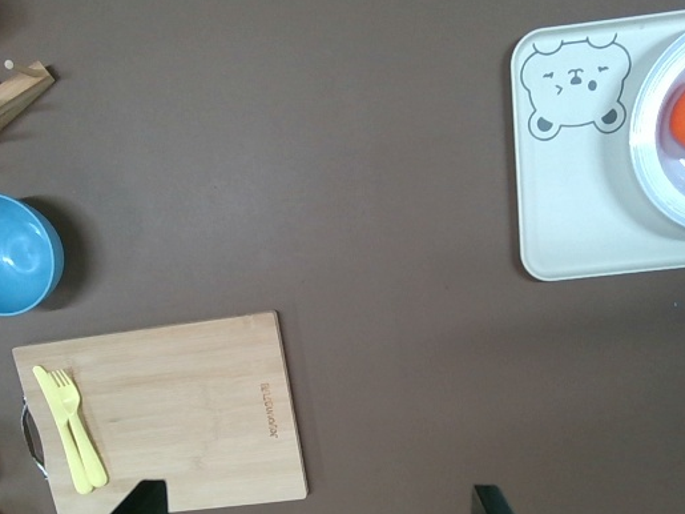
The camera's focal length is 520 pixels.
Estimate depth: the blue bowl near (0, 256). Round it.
60 cm.
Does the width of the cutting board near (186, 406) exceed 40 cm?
No.
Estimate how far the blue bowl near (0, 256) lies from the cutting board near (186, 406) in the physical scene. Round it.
28 cm.
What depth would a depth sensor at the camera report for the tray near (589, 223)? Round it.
57 cm.
